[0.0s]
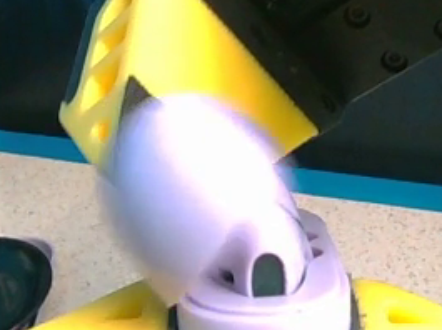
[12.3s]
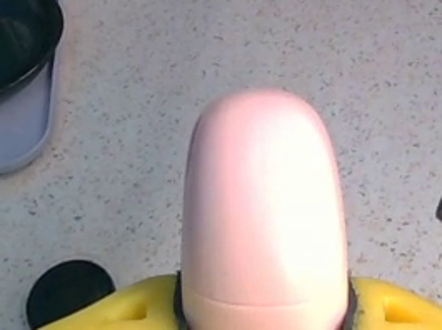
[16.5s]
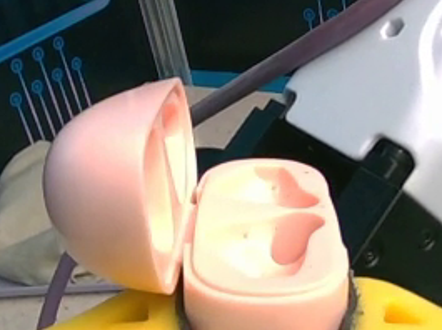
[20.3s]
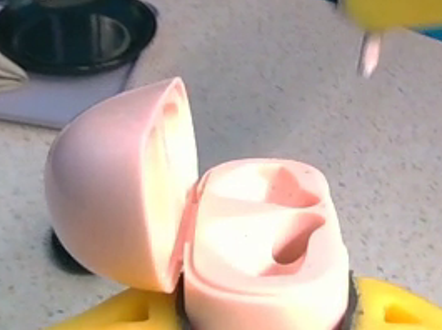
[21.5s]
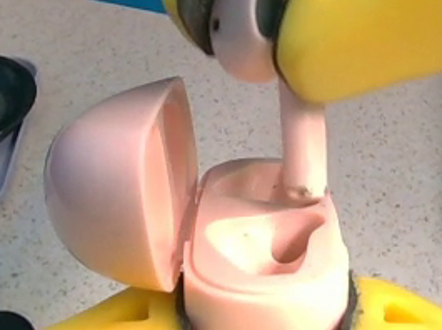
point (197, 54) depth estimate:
27 inches
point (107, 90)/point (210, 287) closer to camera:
point (210, 287)
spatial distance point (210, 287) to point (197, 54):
24 inches
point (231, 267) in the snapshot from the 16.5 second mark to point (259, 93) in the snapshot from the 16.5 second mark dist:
33 inches
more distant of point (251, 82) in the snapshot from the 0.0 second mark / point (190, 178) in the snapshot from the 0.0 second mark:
point (251, 82) in the snapshot from the 0.0 second mark
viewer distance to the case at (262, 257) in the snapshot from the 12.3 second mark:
3 inches
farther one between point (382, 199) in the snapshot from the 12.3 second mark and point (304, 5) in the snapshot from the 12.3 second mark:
point (304, 5) in the snapshot from the 12.3 second mark
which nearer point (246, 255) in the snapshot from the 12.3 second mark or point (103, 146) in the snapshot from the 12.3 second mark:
point (246, 255) in the snapshot from the 12.3 second mark
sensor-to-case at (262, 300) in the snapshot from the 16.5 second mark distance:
3 inches
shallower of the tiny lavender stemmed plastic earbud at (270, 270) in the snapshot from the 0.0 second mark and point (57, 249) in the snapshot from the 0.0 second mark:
the tiny lavender stemmed plastic earbud at (270, 270) in the snapshot from the 0.0 second mark
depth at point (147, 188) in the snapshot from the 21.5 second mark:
3 inches
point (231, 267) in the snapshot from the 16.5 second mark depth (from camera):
3 inches
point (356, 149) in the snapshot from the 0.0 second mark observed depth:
30 inches
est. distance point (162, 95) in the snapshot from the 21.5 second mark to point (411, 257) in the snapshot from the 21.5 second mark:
16 inches
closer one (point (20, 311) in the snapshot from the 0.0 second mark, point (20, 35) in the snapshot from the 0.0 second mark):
point (20, 311) in the snapshot from the 0.0 second mark
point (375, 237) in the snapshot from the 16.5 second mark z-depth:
6 inches
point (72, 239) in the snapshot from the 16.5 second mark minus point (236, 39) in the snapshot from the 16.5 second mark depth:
-35 inches
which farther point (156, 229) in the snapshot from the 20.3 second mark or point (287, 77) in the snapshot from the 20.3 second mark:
point (287, 77) in the snapshot from the 20.3 second mark
